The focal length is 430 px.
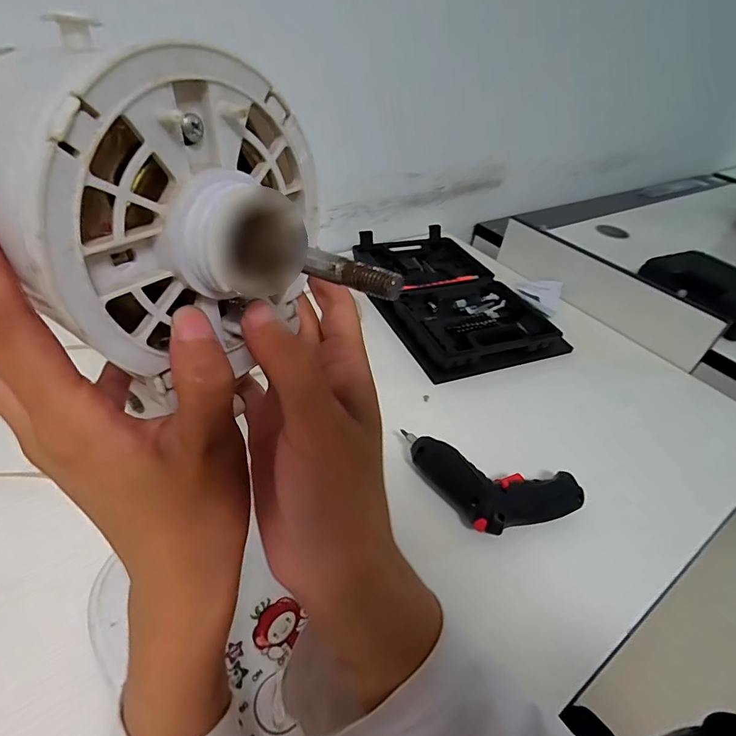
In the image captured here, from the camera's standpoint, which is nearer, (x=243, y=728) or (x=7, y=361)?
(x=7, y=361)

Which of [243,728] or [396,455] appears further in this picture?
[396,455]

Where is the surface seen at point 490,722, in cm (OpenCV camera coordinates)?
(5.0, 14.5, 17.8)

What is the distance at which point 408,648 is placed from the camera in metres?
0.17

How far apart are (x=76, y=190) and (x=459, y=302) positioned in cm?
62.7

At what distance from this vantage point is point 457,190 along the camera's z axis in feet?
3.08

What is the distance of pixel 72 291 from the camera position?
0.11 meters

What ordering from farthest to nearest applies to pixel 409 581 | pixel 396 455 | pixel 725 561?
1. pixel 725 561
2. pixel 396 455
3. pixel 409 581

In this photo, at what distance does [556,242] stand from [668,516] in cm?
47.1

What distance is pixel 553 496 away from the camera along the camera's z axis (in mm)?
426

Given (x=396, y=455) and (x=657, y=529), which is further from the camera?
(x=657, y=529)

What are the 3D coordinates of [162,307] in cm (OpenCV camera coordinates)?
(-6.6, -1.9, 13.7)

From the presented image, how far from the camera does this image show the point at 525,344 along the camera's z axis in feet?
1.99

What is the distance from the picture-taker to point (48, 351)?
0.13 metres

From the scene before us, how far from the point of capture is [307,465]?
143 millimetres

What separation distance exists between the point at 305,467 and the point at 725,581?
5.504 ft

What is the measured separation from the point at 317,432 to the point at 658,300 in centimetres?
72.0

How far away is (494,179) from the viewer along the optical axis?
3.153ft

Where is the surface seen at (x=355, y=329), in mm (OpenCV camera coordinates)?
(-5, -17, 188)

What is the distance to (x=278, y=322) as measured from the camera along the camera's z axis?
0.513 ft

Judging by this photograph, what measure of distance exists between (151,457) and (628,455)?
692mm

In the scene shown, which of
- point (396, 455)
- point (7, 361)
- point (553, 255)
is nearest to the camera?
point (7, 361)

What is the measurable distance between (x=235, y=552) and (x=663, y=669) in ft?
5.71
